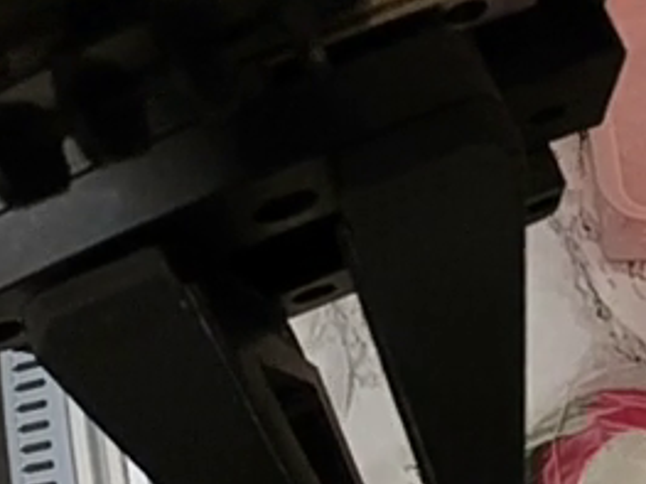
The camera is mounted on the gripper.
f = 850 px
How big is the depth gap between the spot at column 583, row 384 and the spot at column 431, row 310, in centimeters?
around 29.9 centimeters
Who's farther from the camera here, the spot at column 556, row 259 or the spot at column 109, row 190?
the spot at column 556, row 259
Determine whether the spot at column 413, row 126 is positioned at a distance of less than 3.7 centimeters from the camera.
no
Camera-to-spot at column 212, row 207 range, in centimeters?
around 8.9 centimeters
What is the distance between the camera and the spot at column 180, row 84, in centimeters?
around 9.0 centimeters
The spot at column 212, row 207 from the spot at column 109, row 190, distance, in centimeters?
around 1.2 centimeters
Straight-line distance, the spot at column 583, row 384 to the spot at column 556, row 259, in centimeters?
around 6.4 centimeters
Measure how far the spot at column 413, row 126 and the spot at column 180, row 84 are from each other. (in centimeters)
around 2.6 centimeters
